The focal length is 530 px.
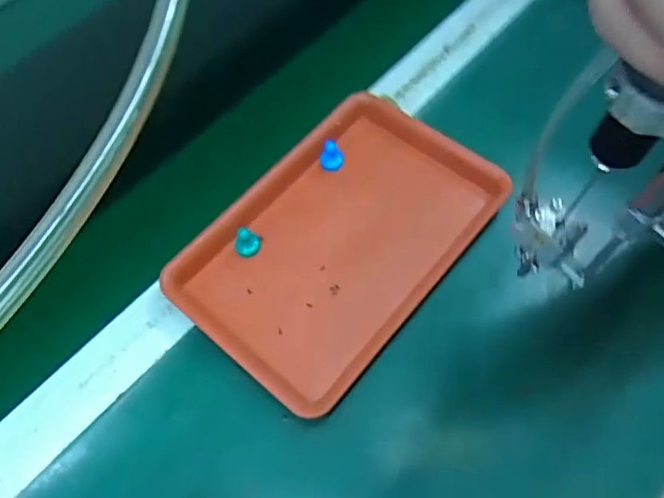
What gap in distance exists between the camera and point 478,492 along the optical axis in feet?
1.128

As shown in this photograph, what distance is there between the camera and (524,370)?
0.373 m

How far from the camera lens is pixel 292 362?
0.372m

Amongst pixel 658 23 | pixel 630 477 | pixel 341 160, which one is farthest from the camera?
pixel 341 160

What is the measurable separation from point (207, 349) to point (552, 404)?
9.45 inches

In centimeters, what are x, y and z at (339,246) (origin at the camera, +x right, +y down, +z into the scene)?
(0.6, -0.2, 40.3)

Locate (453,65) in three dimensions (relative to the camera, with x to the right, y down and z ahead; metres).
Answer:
(0.113, -0.170, 0.492)

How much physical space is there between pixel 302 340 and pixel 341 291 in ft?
0.149

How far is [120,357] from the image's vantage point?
380mm

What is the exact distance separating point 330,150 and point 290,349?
163 mm

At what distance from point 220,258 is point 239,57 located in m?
1.364

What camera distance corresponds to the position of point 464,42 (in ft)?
1.668

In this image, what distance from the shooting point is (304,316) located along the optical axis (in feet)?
1.262

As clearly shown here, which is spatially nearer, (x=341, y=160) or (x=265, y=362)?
(x=265, y=362)

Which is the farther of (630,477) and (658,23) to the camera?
(630,477)

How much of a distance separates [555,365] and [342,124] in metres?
0.249

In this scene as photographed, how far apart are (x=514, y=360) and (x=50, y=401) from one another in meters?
0.323

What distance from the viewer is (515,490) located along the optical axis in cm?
34.1

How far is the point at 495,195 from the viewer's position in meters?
0.407

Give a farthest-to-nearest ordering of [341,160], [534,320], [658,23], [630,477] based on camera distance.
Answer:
[341,160]
[534,320]
[630,477]
[658,23]

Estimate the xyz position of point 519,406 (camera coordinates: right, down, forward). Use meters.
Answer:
(0.127, 0.107, 0.362)

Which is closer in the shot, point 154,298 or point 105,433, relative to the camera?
point 105,433

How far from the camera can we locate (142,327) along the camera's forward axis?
15.25 inches
